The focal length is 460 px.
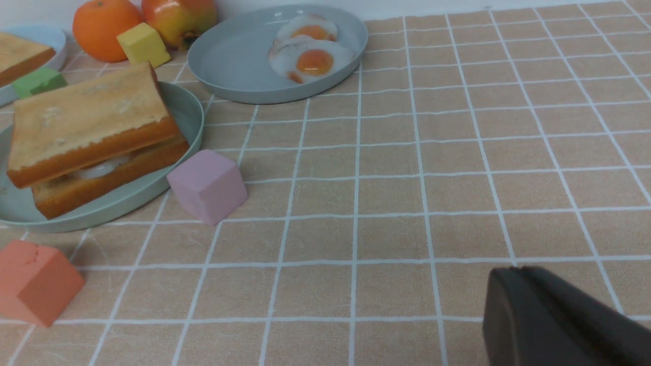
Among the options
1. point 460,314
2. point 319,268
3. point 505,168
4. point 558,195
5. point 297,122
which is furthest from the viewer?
point 297,122

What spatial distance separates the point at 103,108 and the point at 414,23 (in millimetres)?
340

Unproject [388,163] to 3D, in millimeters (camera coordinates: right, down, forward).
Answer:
(41, -21, 355)

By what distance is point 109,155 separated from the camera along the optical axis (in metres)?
0.34

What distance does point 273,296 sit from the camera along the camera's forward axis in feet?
0.91

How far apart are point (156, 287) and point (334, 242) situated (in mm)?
115

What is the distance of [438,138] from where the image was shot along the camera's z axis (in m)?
0.37

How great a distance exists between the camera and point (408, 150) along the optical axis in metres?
0.36

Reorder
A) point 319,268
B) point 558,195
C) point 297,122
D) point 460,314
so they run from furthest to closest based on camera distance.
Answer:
point 297,122 → point 558,195 → point 319,268 → point 460,314

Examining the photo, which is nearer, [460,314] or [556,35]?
[460,314]

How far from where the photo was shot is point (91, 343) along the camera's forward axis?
268mm

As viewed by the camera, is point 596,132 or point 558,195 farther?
point 596,132

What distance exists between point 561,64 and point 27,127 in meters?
0.46

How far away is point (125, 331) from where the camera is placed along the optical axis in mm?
272

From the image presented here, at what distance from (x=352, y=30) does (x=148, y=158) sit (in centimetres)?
26.2

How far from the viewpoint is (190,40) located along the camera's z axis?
0.51 metres

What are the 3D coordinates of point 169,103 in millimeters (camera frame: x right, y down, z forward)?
(-155, -82, 433)

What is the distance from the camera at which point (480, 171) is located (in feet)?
1.10

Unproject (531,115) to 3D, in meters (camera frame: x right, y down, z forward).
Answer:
(0.160, -0.062, 0.377)

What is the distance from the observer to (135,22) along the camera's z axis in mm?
508

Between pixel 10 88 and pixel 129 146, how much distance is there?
0.785 feet

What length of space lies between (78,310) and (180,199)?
0.310 ft
